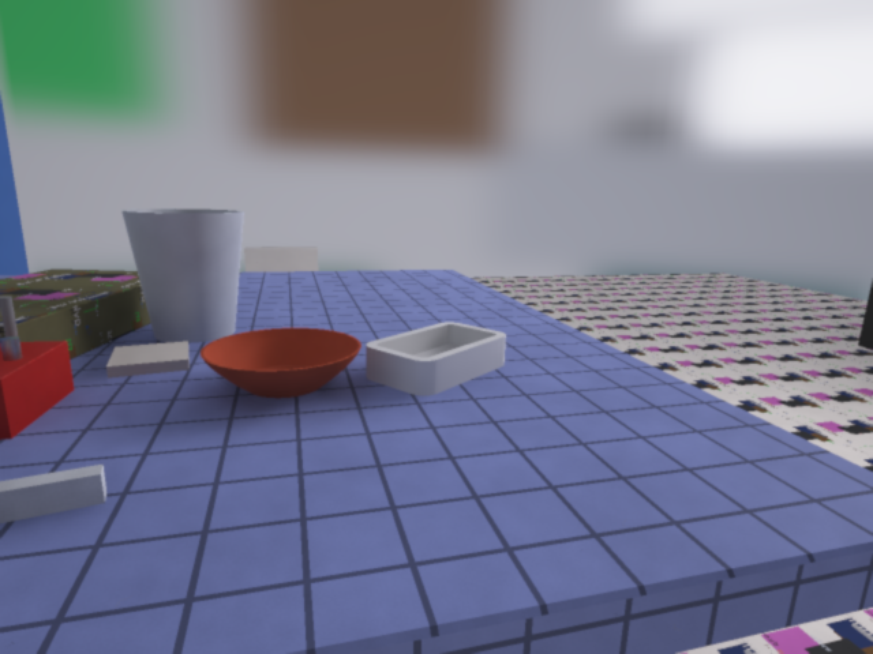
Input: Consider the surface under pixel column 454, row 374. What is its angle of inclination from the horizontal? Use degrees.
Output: ~90°
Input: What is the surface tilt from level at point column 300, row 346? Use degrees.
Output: ~45°
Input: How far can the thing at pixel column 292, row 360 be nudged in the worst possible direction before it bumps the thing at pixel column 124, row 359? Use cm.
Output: ~3.2 centimetres
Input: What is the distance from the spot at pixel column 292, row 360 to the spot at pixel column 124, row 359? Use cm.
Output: ~10.9 centimetres
